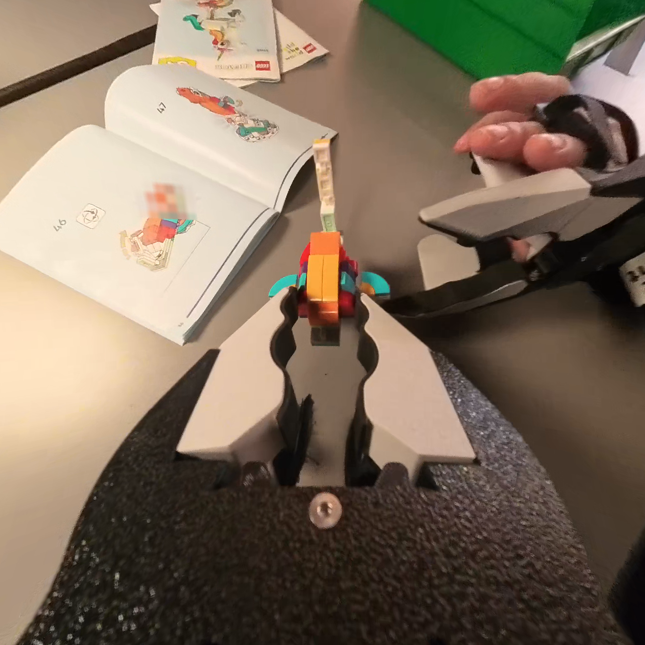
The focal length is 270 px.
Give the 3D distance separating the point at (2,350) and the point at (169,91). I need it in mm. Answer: I get 230 mm.
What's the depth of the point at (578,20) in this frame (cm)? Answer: Maybe 23.5 cm.
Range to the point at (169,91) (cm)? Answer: Maybe 22.8 cm.
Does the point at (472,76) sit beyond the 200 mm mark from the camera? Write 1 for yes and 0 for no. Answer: 1
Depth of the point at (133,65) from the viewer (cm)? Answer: It's 27.3 cm away.
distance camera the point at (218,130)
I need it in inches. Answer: It's about 8.7 in away.
